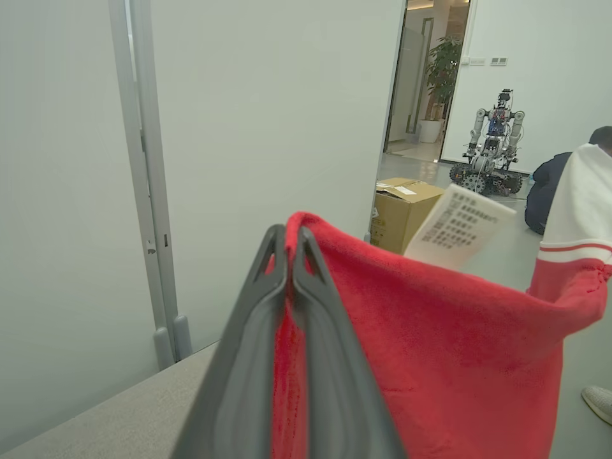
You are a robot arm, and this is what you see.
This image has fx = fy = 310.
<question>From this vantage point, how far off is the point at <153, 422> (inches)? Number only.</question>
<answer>16.3</answer>
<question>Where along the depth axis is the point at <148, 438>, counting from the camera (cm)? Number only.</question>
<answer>39.7</answer>
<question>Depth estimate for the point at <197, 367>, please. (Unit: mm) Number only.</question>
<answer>505</answer>
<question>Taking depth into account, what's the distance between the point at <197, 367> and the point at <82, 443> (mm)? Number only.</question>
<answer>178</answer>
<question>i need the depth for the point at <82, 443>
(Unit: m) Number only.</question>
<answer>0.379</answer>
